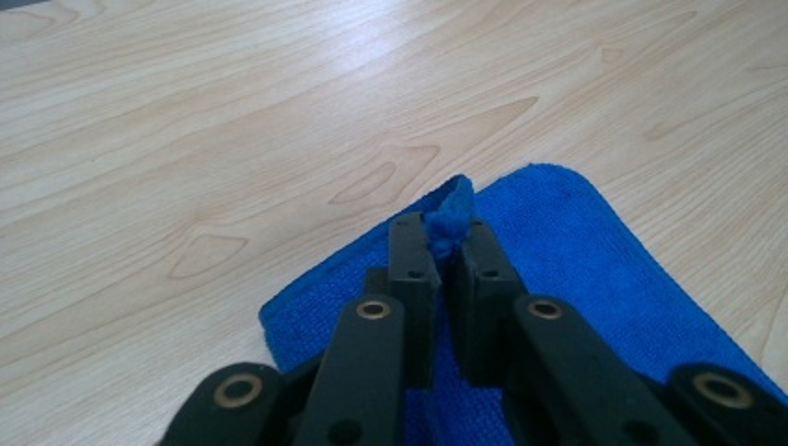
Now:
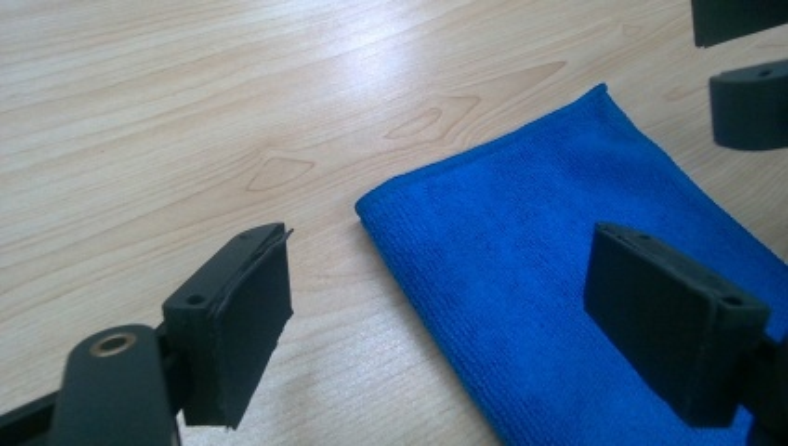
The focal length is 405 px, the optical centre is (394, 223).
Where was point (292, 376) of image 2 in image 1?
out of view
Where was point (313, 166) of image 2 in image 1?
[246, 243]
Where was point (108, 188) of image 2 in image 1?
[6, 284]
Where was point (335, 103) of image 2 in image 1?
[276, 162]
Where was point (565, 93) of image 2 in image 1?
[536, 137]
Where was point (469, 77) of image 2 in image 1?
[429, 121]
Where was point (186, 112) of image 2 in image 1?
[105, 182]
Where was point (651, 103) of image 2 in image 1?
[630, 144]
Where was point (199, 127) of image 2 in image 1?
[119, 200]
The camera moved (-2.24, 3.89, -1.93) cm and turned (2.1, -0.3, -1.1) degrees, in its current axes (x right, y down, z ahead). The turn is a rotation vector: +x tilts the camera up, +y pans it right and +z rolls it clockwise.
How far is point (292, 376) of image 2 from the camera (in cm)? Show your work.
Match in image 1: out of view, so can't triangulate
Estimated depth ≈ 13.5 cm
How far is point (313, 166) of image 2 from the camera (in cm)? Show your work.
Match in image 1: (246, 243)
Lens distortion: small
With the camera's turn undone = (246, 243) rotated by (-2.1, 0.3, 1.1) degrees = (248, 255)
Shift in y = 255 - 166 = 89 px
Pixels from centre = 255 - 223 = 32 px
Depth = (focal length · move down - pixels from centre · move ahead) / shift = (405 · 3.89 - 32 · (-1.93)) / 89 = (1575.45 - (-61.76)) / 89 = 1637.21 / 89 = 18.4 cm
